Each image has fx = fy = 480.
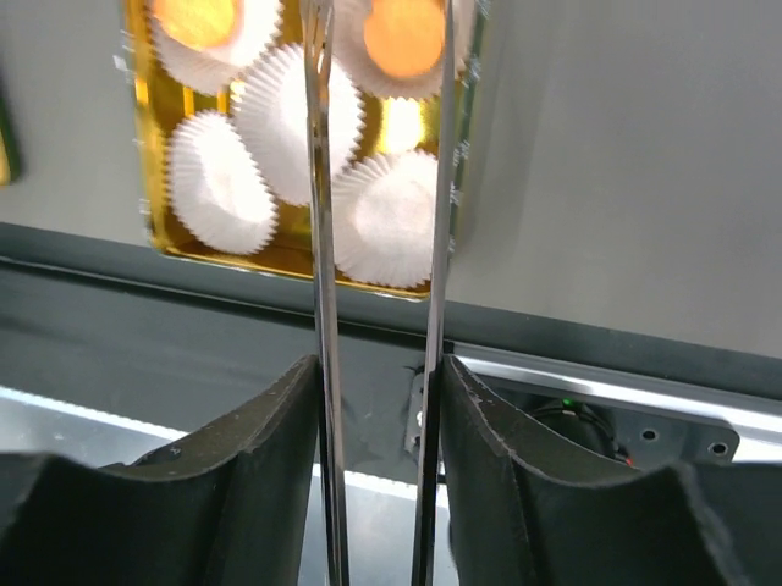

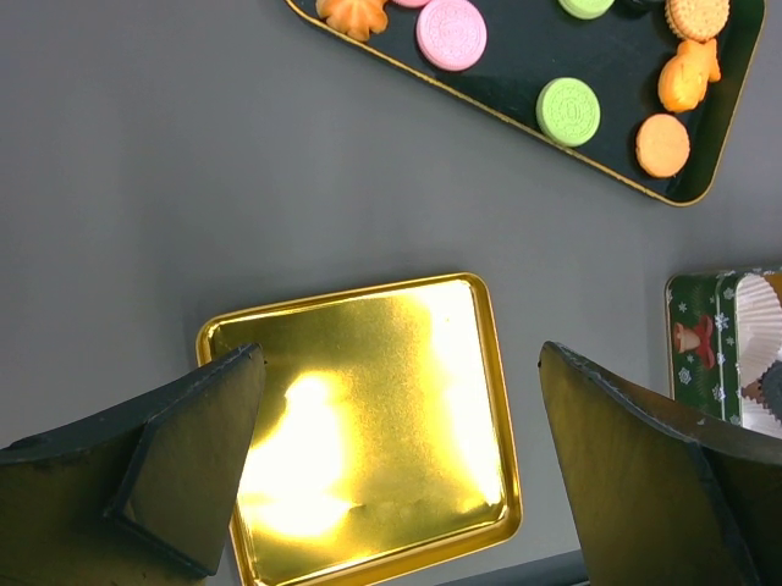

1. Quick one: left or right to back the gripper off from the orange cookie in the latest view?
left
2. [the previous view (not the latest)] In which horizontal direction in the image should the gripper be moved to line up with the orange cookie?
left
